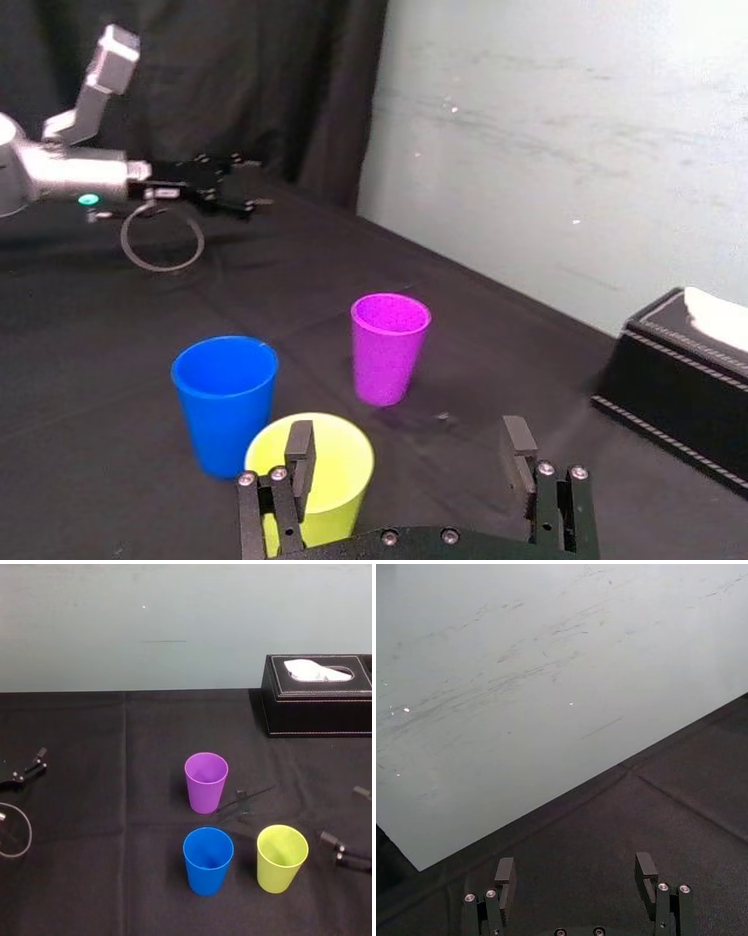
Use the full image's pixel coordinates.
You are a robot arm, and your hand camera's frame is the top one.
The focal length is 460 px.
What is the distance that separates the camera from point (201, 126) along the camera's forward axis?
35.72 inches

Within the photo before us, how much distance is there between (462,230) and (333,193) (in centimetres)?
31.3

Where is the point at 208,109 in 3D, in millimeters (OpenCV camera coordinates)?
(-334, -349, 898)

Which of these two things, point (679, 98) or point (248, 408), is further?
point (679, 98)

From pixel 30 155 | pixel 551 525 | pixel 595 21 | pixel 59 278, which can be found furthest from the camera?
pixel 595 21

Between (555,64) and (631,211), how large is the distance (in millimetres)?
281

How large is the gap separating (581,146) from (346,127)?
48.7 cm

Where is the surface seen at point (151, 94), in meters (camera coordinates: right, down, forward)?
(-0.418, -0.354, 0.839)

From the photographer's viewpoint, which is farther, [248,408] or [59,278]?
[59,278]

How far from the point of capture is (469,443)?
367 mm

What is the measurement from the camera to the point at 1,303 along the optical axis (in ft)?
1.53

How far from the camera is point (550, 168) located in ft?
2.69

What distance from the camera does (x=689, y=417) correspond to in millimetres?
364

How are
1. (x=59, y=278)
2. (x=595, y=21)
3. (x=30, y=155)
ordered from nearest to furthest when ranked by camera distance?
(x=30, y=155) → (x=59, y=278) → (x=595, y=21)

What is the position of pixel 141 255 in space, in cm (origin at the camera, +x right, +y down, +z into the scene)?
(-30.9, -4.2, 59.7)

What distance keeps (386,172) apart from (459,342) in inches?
28.77

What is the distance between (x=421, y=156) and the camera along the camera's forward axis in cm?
104.2

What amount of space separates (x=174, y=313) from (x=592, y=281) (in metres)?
0.68

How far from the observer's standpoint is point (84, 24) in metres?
0.74

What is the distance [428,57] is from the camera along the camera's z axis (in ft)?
3.18

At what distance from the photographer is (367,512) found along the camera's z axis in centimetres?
30.2

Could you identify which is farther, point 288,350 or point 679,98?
point 679,98

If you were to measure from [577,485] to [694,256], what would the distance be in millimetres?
683
